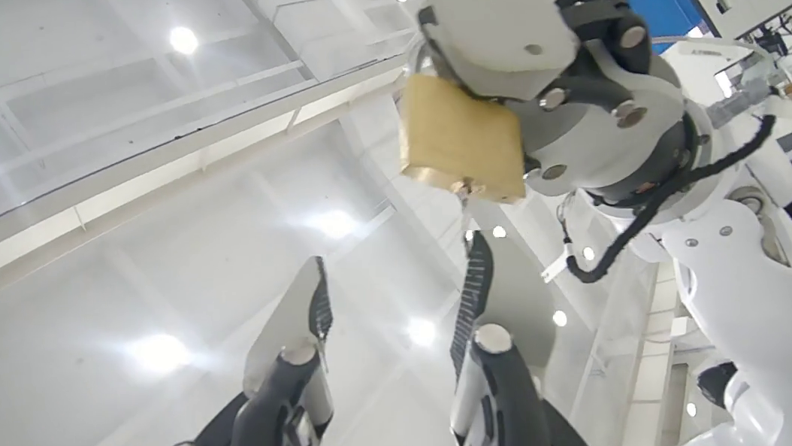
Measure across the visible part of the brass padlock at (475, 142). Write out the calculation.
Actual size ≈ 4.1 cm
Opposite edges: (402, 122), (522, 156)
Size in pixels = √((522 − 402)² + (156 − 122)²) = 125 px
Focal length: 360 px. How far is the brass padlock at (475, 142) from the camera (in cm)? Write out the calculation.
Distance from the camera = focal length × actual size ÷ size in pixels = 360 × 4.1 ÷ 125 = 11.8 cm
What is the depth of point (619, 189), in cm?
19.4
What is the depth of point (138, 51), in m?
3.859
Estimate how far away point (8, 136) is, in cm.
304.3
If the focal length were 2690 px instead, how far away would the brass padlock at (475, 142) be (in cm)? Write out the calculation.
Distance from the camera = focal length × actual size ÷ size in pixels = 2690 × 4.1 ÷ 125 = 88.2 cm
